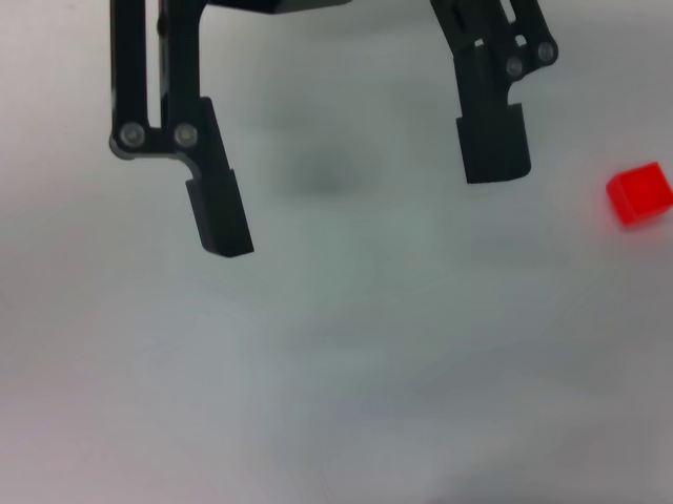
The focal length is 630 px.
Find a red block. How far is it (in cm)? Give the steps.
Position in the image: (639, 195)
Edge pixels: (627, 170), (651, 218)
Size in the image = sqrt((651 - 627)**2 + (218 - 170)**2) = 54 px
Physical size ~ 1.8 cm
Distance from the camera = focal length * physical size / size in the image = 630 * 1.8 / 54 = 21.0 cm
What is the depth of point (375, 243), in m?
0.22
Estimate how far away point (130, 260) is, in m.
0.22
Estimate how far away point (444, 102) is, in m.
0.23
